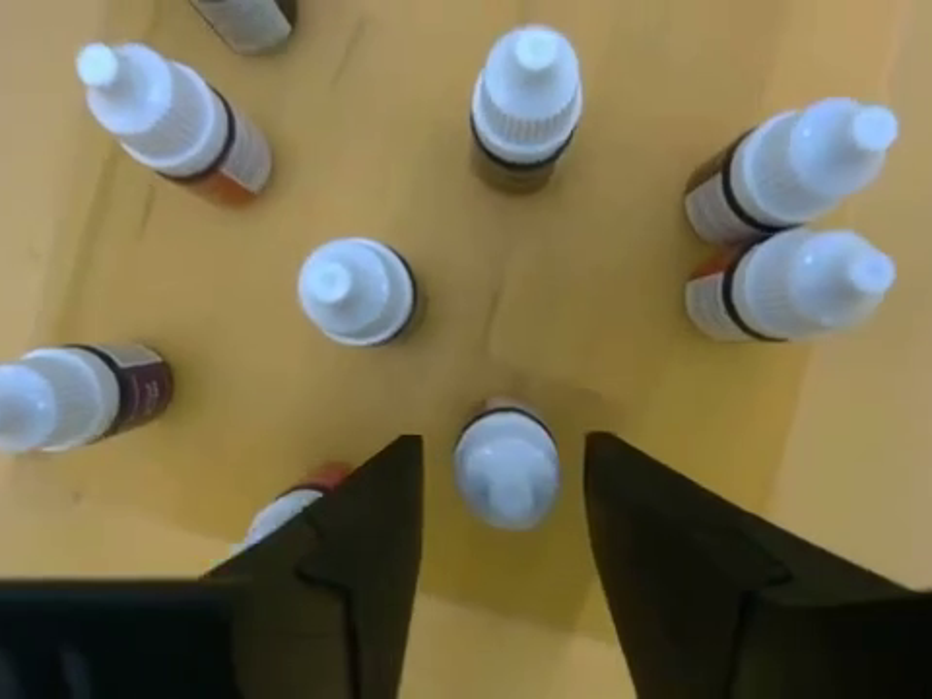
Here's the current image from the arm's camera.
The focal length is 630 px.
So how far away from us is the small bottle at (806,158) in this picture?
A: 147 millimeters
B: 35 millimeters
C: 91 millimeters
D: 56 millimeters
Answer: C: 91 millimeters
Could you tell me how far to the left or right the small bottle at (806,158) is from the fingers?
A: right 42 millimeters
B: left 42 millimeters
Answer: A: right 42 millimeters
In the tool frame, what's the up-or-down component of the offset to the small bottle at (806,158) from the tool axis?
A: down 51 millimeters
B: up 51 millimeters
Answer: B: up 51 millimeters
